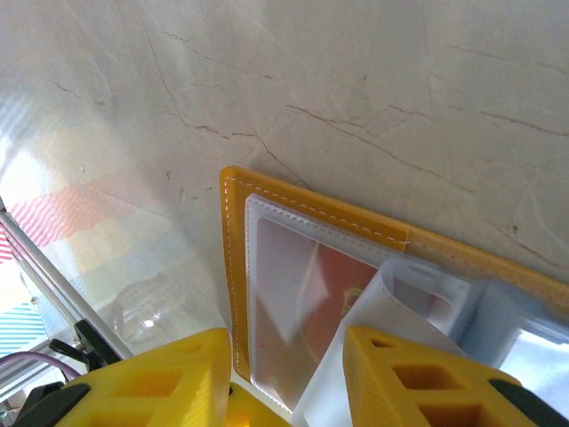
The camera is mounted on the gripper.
distance camera to the surface at (449, 94) (centimetres)	7
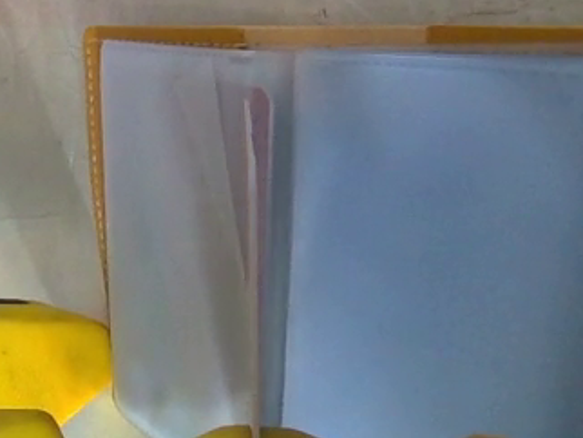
distance camera to the surface at (576, 225) (centimetres)	8
